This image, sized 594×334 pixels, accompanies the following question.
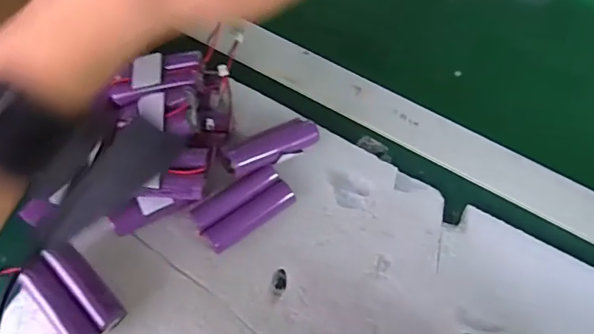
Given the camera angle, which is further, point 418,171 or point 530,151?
point 530,151

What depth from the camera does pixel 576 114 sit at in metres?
0.49

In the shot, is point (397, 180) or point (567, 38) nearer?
point (397, 180)

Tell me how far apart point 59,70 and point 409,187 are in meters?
0.26

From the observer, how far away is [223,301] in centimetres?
33.2

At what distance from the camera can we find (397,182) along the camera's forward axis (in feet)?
1.21

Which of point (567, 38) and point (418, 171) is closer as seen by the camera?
point (418, 171)

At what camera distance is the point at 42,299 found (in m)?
0.32

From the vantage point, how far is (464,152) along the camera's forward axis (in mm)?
381

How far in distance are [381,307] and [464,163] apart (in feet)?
0.43

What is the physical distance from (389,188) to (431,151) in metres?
0.05

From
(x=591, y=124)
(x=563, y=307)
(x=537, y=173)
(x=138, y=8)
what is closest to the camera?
(x=138, y=8)

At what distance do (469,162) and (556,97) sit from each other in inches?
7.40

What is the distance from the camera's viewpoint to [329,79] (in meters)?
0.42

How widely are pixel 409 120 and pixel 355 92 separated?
2.04 inches

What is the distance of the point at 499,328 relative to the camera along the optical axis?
12.67 inches

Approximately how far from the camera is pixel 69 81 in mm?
181

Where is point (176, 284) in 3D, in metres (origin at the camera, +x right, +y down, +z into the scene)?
(-0.079, 0.077, 0.335)

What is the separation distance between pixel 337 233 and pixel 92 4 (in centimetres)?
22.7

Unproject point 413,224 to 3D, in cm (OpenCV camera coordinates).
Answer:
(8.4, 4.0, 35.0)

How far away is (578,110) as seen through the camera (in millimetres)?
487

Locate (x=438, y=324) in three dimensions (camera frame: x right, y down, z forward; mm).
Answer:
(92, 101, 320)

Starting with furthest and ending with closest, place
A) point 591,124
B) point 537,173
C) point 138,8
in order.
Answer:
1. point 591,124
2. point 537,173
3. point 138,8
